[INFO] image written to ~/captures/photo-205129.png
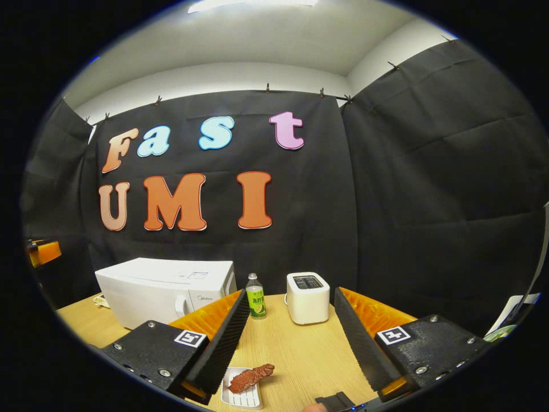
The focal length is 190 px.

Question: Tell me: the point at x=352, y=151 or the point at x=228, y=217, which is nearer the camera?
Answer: The point at x=228, y=217.

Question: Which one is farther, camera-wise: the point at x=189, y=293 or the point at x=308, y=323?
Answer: The point at x=308, y=323.

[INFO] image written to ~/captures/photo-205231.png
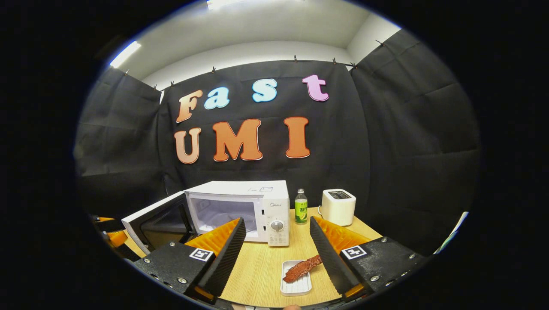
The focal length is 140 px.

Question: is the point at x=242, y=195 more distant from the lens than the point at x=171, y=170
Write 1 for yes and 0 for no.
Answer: 0

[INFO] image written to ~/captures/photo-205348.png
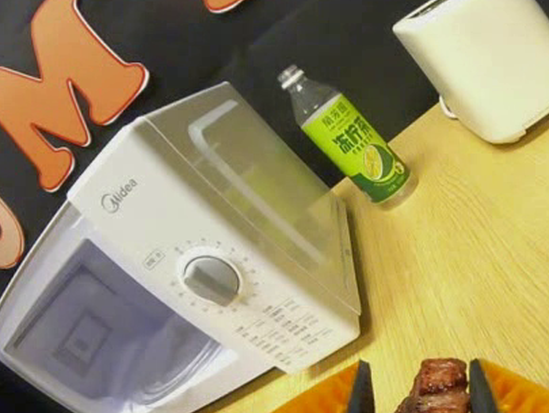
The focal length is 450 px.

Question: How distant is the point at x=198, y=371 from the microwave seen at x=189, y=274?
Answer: 20.8 cm.

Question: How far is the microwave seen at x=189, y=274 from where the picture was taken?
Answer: 28.6 cm.

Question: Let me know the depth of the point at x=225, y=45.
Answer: 67.9 cm.

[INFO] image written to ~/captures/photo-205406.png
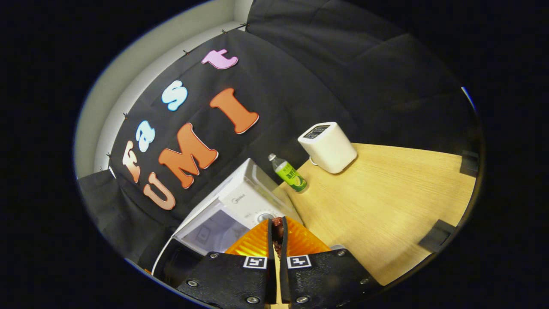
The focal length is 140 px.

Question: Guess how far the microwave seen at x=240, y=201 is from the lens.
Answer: 26.6 cm.

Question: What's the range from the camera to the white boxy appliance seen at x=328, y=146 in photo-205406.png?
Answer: 40.9 cm.

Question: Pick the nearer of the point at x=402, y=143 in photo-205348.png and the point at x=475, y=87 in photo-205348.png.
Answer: The point at x=475, y=87 in photo-205348.png.

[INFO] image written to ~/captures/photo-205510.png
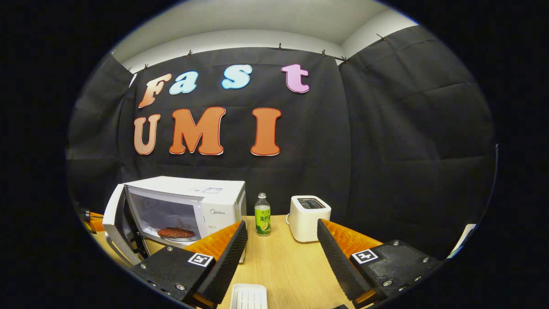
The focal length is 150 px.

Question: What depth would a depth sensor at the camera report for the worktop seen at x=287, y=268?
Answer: 28.6 cm.

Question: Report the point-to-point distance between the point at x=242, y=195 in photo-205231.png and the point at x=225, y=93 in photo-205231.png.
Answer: 88.6 cm.

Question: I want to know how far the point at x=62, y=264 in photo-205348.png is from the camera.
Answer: 32.7 cm.

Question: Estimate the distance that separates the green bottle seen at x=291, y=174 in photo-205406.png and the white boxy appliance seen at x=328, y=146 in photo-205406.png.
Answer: 17.9 cm.

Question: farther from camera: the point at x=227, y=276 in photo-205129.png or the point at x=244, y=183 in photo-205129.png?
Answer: The point at x=244, y=183 in photo-205129.png.

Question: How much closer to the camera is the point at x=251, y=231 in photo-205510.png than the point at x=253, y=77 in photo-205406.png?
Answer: 14.3 cm.

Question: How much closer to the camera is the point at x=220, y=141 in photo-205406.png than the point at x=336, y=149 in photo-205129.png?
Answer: 27.2 cm.

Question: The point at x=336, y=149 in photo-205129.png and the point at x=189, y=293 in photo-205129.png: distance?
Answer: 103.1 cm.

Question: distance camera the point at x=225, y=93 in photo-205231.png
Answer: 89.9 cm.

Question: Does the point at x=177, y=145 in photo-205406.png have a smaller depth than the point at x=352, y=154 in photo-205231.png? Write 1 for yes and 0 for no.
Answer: 1

